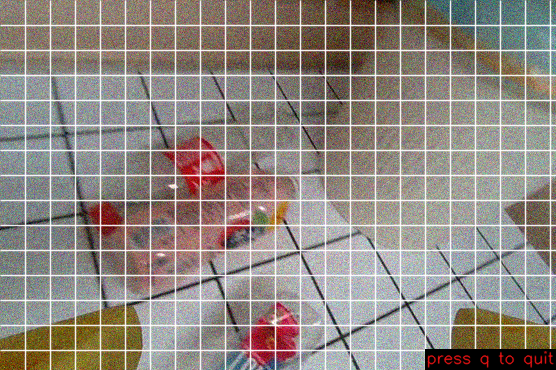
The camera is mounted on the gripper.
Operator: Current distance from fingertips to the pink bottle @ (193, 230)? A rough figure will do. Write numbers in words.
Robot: two hundred forty-three millimetres
